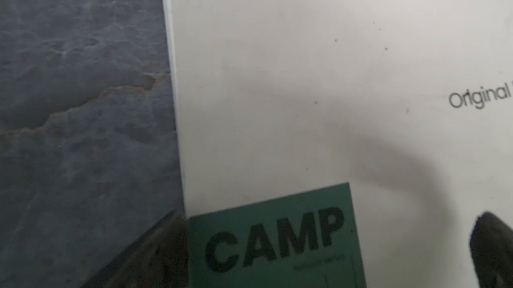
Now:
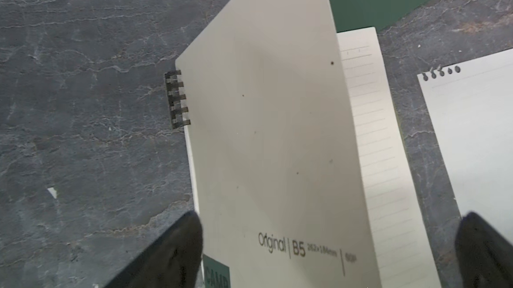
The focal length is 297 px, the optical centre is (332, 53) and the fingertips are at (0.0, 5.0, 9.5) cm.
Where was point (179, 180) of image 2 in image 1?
[131, 43]
